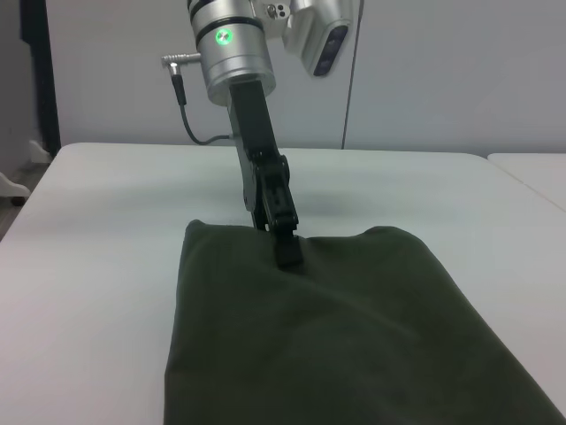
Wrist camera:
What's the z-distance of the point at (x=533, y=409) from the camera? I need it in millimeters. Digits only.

308

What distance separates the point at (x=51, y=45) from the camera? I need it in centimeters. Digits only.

67.5

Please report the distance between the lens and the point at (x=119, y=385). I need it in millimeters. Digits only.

322

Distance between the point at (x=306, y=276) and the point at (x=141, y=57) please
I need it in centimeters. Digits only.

42.8

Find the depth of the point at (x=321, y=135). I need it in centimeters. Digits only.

78.7

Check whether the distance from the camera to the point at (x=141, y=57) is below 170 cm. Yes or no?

Yes

